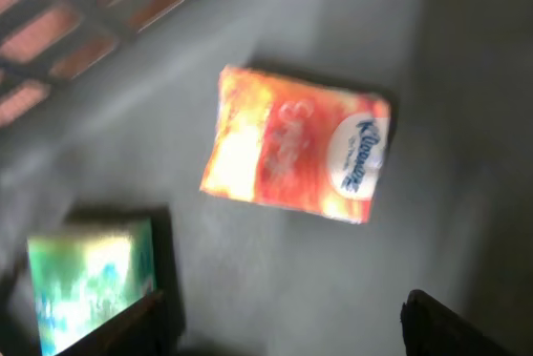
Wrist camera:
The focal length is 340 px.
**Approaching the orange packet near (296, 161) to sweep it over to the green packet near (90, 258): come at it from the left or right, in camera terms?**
right

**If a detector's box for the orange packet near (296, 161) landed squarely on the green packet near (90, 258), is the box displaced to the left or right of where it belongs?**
left

